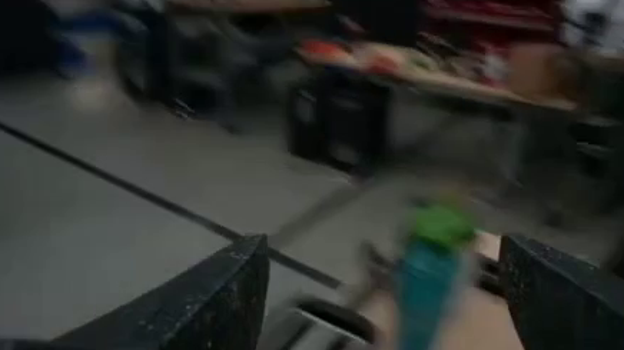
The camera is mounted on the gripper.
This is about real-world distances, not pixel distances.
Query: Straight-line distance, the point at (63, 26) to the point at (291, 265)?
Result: 13.7 feet.
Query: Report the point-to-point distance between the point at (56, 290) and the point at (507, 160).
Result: 9.2 feet.
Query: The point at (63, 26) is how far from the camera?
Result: 16.4 feet.
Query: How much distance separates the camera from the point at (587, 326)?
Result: 0.2 feet.
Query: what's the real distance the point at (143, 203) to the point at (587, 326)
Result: 9.4 feet.
